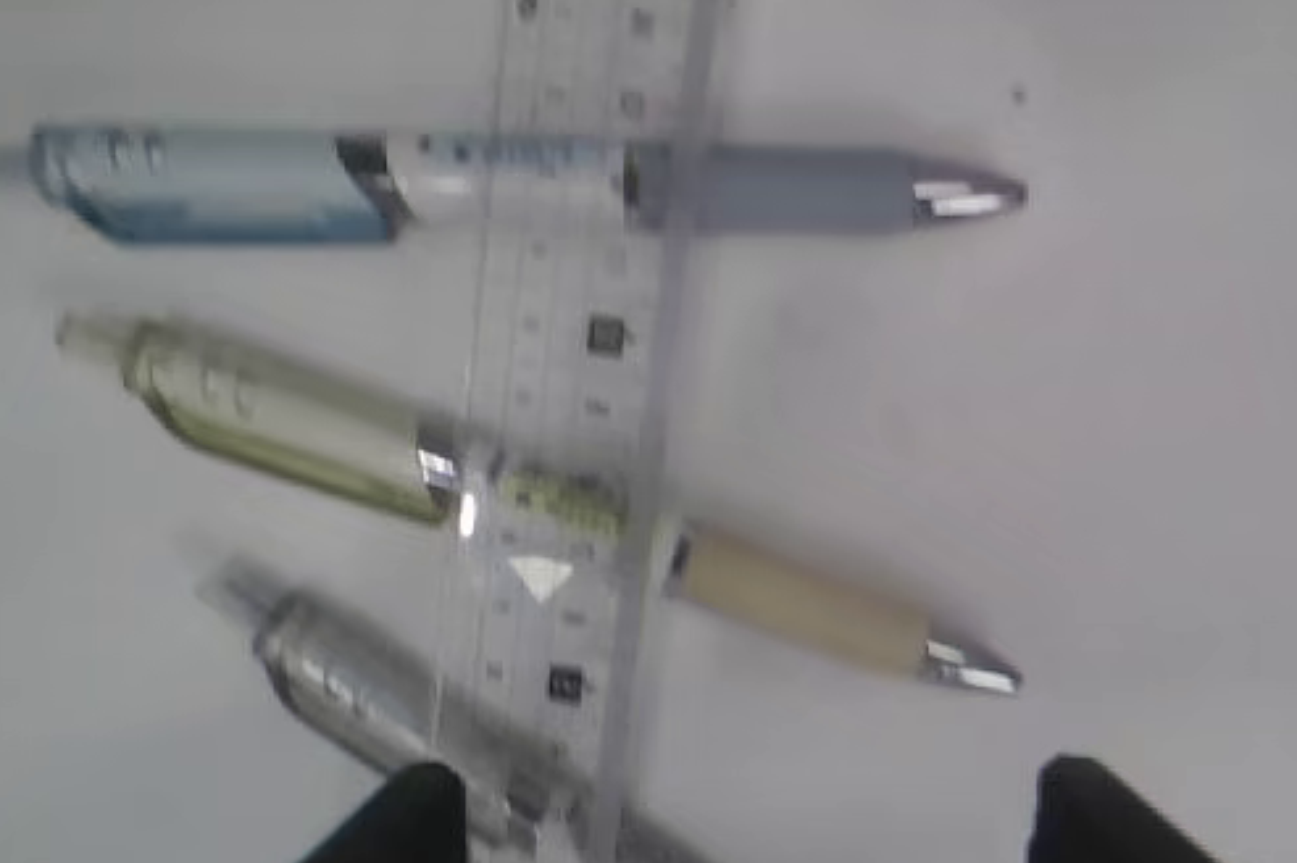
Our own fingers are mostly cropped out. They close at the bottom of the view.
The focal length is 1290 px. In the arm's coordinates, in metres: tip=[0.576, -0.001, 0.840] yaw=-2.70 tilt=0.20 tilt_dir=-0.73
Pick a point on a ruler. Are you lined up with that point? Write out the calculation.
Ruler: at (614, 3)
Spot straight below the gripper: (783, 629)
Gap right in the picture ≈ -0.025 m
Gap up in the picture ≈ 0.089 m
Picture right, in the arm's axes = (cos(yaw), sin(yaw)) = (cos(-2.70), sin(-2.70)) = (-0.904, -0.427)
Picture up, in the arm's axes = (-sin(yaw), cos(yaw)) = (0.427, -0.904)
Move = gap right × picture right + gap up × picture up = -0.025 × (-0.904, -0.427) + 0.089 × (0.427, -0.904) = (0.061, -0.070) m
Target = tip + move = (0.576, -0.001) + (0.061, -0.070) = (0.637, -0.071) m
Length of the move = √(0.061² + (-0.070)²) = 0.093 m
Lined up (within 0.02 m)? 0.093 ≥ 0.02, so no
